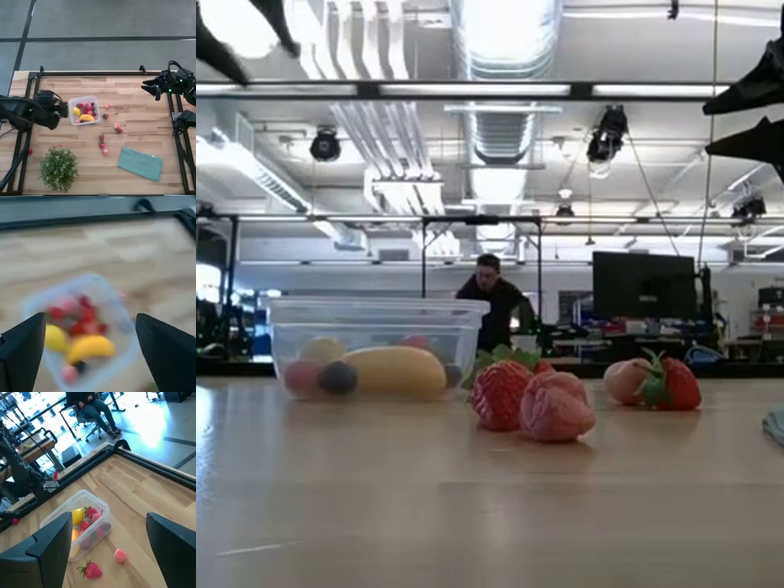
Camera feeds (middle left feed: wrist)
Prompt: Actual length of the yellow banana at (89,348), please.
(A) 29.7cm
(B) 9.8cm
(C) 17.0cm
(D) 5.6cm
Response: B

Prompt: What is the distance between the yellow banana at (89,348) and the round yellow fruit at (55,338), measured point to point?
(A) 3.5cm
(B) 0.8cm
(C) 1.7cm
(D) 7.4cm
Response: D

Prompt: Can the hand, opened 2cm, get around the yellow banana at (89,348)?
(A) No
(B) Yes
Response: A

